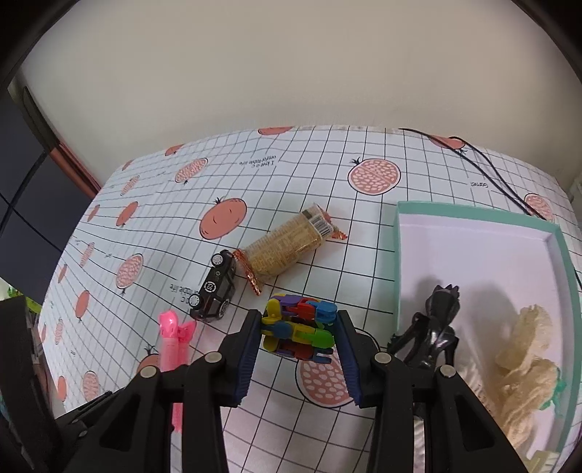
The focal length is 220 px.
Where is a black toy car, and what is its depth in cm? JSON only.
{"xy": [215, 289], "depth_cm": 18.6}
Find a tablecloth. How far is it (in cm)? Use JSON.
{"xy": [364, 262], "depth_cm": 19.7}
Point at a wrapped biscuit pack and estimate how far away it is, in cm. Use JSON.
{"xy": [287, 242], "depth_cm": 19.8}
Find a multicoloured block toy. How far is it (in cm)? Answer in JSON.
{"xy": [298, 329], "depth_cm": 11.4}
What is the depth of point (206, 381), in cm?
6.4
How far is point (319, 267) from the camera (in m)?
0.21
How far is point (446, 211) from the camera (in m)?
0.17
